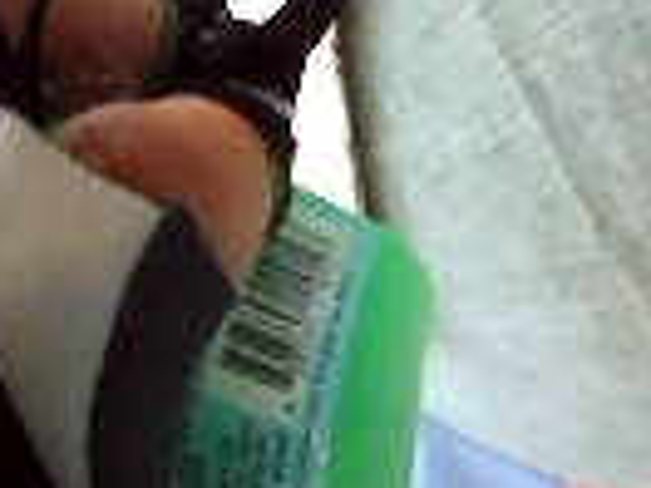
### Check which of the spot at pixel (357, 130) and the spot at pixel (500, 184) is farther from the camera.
The spot at pixel (357, 130).

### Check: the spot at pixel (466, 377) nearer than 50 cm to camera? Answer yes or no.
Yes.

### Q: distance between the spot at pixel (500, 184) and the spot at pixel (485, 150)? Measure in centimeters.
1.0 cm.

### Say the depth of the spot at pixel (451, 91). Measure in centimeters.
9.5 cm.

